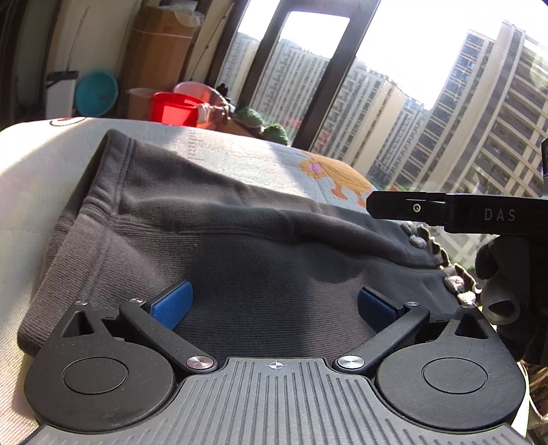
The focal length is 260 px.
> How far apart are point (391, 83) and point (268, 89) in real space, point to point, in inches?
Roughly 34.1 inches.
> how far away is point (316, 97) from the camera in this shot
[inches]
Roughly 47.1 inches.
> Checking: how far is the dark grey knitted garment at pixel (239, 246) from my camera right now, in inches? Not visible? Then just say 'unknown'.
Roughly 7.4 inches.
